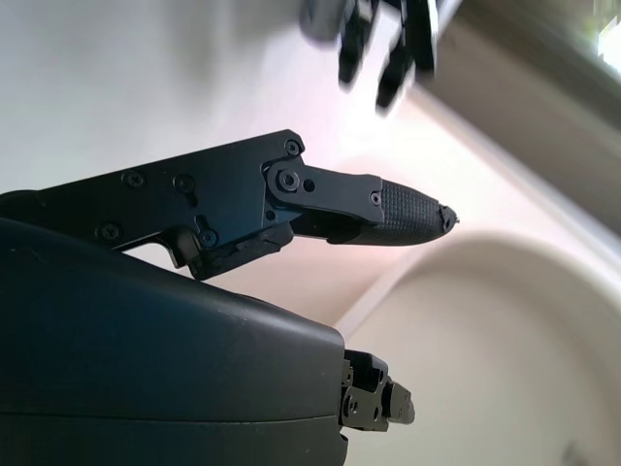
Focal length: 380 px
depth reading for the surface at (166, 89) - 12.8 inches
how much farther the surface at (334, 302) is than the surface at (161, 85) - 11.8 inches
additional distance the surface at (482, 91) beyond the surface at (258, 41) - 31.1 inches
camera range to the surface at (130, 117) - 12.5 inches
viewer distance to the surface at (443, 390) - 28.4 inches
the surface at (443, 390) ↔ the surface at (258, 41) distance - 26.4 inches
the surface at (482, 91) ↔ the surface at (166, 89) distance - 42.8 inches
